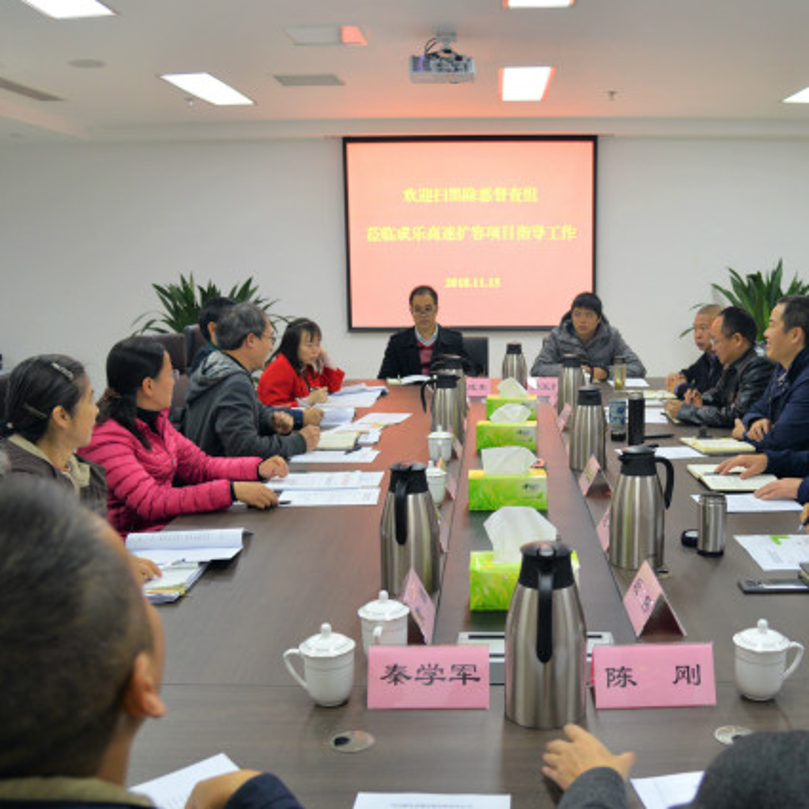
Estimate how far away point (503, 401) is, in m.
4.391
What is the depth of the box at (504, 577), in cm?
206.9
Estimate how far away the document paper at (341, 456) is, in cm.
358.2
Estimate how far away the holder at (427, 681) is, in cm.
159.8
